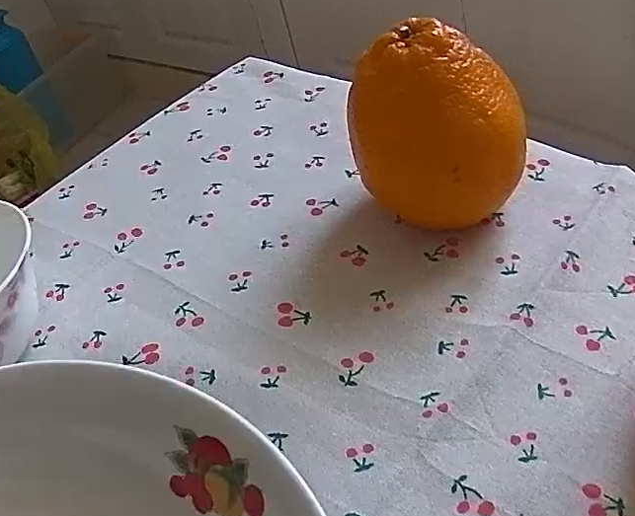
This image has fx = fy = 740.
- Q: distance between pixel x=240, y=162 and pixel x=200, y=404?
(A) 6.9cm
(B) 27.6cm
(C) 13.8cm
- B
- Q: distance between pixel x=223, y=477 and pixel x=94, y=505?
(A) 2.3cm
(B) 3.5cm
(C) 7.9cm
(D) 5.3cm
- B
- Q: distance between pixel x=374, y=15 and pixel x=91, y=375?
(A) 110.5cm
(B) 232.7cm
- A
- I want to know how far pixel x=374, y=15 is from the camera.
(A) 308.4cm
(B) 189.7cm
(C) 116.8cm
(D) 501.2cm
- C
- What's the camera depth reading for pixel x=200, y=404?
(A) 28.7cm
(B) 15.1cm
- B
